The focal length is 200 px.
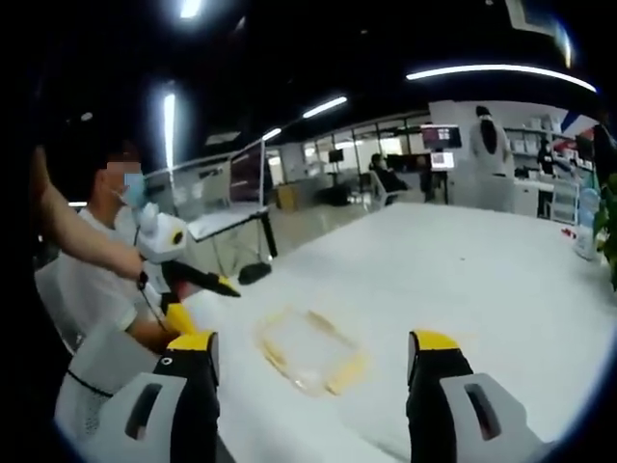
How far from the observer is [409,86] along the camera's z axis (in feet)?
11.65

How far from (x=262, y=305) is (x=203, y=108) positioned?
4276 mm

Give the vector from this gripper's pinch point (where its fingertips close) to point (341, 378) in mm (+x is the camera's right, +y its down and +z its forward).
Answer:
(29, 131, 93)

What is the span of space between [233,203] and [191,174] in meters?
4.91

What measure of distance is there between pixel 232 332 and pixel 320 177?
5.15 metres

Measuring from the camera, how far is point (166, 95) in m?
1.86

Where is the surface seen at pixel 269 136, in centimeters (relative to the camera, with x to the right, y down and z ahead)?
(-117.9, -285.4, 516.8)

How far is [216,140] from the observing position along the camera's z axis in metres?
4.45

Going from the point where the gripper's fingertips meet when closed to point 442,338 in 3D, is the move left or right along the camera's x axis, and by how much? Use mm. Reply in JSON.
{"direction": "right", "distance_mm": 56}

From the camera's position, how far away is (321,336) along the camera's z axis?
30.6 cm

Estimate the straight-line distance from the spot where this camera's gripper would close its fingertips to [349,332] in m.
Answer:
0.21

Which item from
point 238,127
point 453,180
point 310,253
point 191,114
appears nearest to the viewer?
point 310,253

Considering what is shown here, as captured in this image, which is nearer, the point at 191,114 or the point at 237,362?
the point at 237,362

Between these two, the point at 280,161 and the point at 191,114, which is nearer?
the point at 191,114

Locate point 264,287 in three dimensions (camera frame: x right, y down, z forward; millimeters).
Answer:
(-115, 124, 485)

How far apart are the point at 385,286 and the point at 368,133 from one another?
17.865 feet

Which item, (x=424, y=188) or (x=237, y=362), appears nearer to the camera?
(x=237, y=362)

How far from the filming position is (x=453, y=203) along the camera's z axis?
361.3cm

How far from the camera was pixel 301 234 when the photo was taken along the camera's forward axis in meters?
3.36

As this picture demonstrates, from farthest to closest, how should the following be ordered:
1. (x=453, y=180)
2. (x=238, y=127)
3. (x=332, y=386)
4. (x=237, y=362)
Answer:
1. (x=238, y=127)
2. (x=453, y=180)
3. (x=237, y=362)
4. (x=332, y=386)

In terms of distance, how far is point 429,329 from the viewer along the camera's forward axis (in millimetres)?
262

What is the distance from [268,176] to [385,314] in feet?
17.70

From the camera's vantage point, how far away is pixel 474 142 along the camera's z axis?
3.25m

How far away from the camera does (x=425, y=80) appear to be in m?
3.21

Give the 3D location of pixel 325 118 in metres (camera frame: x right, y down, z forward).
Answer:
(0.394, -3.362, 5.029)

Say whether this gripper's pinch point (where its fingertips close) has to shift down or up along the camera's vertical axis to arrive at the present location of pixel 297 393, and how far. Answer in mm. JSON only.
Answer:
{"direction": "down", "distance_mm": 146}

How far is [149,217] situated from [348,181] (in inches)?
208.26
